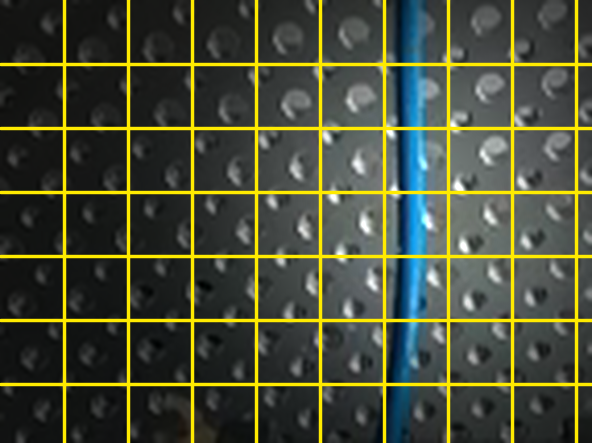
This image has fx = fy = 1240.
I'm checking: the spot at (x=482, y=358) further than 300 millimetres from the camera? Yes.
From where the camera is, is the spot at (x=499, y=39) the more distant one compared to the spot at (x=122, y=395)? No.
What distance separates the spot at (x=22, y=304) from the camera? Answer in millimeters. 428
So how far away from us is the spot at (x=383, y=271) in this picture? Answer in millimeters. 409
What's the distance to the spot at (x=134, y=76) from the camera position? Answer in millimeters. 393
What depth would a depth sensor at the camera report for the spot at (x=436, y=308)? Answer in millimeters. 407
